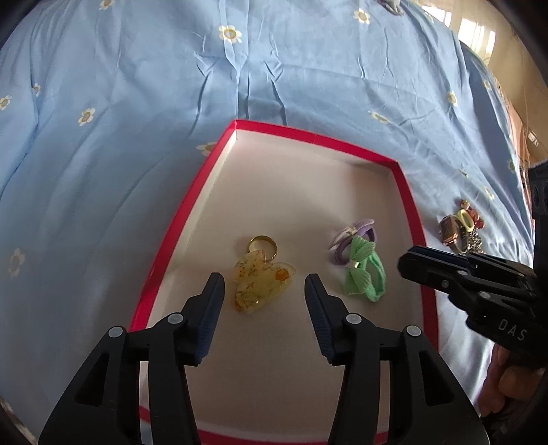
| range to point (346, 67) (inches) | 13 |
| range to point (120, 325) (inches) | 4 |
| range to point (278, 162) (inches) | 9 |
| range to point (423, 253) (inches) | 4 |
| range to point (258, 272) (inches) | 5 |
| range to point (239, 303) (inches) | 5 |
